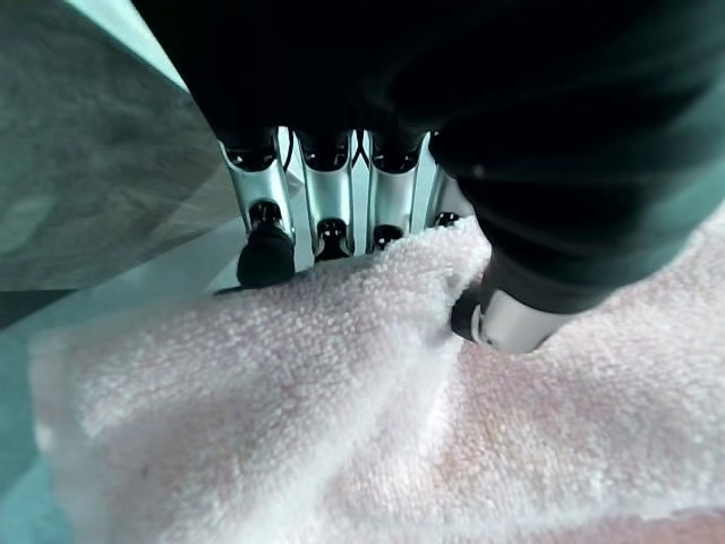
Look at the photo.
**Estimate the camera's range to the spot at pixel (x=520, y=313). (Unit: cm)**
9

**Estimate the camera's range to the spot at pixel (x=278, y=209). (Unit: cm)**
13

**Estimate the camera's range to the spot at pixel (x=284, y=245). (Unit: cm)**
13

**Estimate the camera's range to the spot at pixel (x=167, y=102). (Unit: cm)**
12

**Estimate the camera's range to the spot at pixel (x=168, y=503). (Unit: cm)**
12

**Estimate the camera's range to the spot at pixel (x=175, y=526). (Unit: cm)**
12

